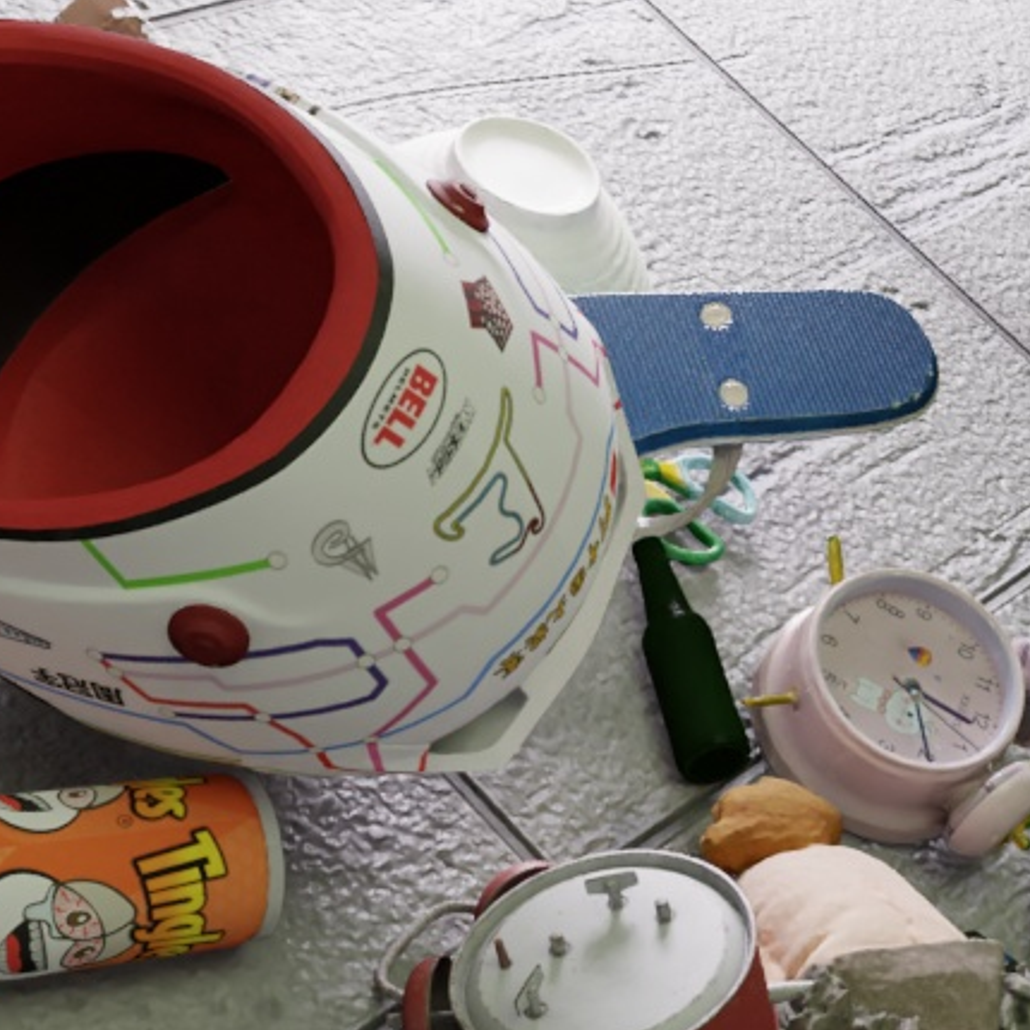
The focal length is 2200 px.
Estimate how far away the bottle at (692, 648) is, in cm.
96.4
